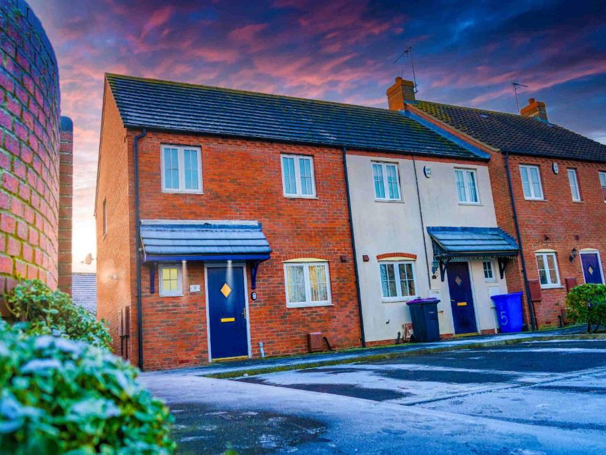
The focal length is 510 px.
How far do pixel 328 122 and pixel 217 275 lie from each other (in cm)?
779

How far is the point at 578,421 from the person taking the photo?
4.46m

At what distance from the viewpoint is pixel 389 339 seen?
16142 mm

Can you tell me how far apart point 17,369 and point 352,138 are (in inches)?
678

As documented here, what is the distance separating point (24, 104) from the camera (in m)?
4.06

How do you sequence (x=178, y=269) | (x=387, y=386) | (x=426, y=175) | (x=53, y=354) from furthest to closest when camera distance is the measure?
1. (x=426, y=175)
2. (x=178, y=269)
3. (x=387, y=386)
4. (x=53, y=354)

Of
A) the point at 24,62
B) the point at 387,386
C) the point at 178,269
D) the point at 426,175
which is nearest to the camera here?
the point at 24,62

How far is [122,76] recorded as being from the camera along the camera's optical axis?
17591mm

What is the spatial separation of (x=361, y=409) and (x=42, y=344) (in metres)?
4.61

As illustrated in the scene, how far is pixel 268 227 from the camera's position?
49.7 ft

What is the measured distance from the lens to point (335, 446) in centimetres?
399

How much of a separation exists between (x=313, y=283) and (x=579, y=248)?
12.0 metres

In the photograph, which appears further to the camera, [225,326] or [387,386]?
[225,326]

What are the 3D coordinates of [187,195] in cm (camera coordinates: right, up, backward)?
(-322, 90, -1438)

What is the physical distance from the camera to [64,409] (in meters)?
1.27

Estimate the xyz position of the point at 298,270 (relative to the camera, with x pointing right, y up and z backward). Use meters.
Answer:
(-0.14, -1.30, -15.41)

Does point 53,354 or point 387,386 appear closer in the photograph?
point 53,354

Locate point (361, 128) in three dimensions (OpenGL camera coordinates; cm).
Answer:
(222, 375, -1926)

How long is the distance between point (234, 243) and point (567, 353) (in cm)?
840

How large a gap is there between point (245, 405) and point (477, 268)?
46.8 ft

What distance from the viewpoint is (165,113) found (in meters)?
15.4

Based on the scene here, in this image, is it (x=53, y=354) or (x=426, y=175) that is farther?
(x=426, y=175)

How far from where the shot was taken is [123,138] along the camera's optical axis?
14.7 m
